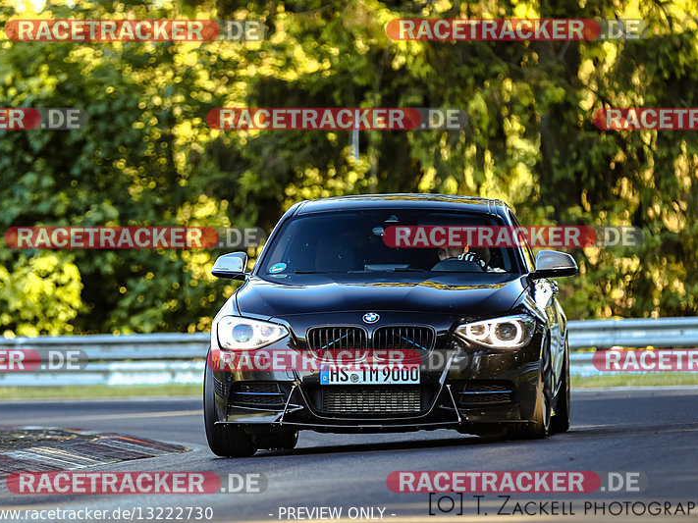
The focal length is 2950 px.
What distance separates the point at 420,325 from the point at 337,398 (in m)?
0.66

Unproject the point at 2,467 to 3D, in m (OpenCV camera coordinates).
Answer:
(-2.38, 1.42, 20.21)

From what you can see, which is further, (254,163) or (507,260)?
(254,163)

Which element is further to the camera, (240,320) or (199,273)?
(199,273)

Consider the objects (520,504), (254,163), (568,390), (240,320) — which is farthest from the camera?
(254,163)

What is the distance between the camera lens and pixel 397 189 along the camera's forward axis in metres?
52.6

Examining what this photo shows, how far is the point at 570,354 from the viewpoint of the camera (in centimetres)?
3980

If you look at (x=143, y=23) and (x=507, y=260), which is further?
(x=143, y=23)

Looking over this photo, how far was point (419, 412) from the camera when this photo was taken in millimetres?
17487

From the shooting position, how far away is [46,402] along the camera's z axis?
38.3 m

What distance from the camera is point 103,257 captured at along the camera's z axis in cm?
5488

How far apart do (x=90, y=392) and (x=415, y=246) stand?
24.6 metres

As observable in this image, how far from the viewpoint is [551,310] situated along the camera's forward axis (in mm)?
19961

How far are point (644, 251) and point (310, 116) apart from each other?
6852 millimetres

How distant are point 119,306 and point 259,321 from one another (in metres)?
37.2

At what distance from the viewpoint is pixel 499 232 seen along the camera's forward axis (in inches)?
823

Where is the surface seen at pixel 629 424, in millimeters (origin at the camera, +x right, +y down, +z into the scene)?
(2179, 1265, 22872)

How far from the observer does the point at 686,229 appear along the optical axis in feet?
164

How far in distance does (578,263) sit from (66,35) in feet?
42.9

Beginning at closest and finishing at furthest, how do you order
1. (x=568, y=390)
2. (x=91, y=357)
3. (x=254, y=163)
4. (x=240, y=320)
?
(x=240, y=320) < (x=568, y=390) < (x=91, y=357) < (x=254, y=163)

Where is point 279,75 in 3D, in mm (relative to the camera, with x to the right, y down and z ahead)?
(-1285, -3438, 54275)

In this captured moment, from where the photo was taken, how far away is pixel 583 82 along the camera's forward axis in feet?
168

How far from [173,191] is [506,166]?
11.5 m
